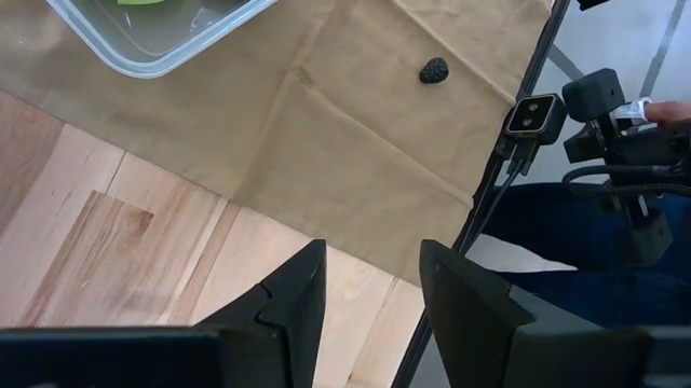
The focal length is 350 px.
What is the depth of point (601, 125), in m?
0.309
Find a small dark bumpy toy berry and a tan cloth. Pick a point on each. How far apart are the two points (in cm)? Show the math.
Small dark bumpy toy berry: pixel (435, 70), depth ~ 33.4 cm
Tan cloth: pixel (296, 119), depth ~ 30.0 cm
Offset across the image ~ 13.9 cm
Depth offset = 33.4 - 30.0 = 3.4 cm
Distance = sqrt(offset across the image**2 + depth offset**2) = sqrt(13.9**2 + 3.4**2) = 14.3 cm
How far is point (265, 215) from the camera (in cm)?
29.6
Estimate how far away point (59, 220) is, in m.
0.242
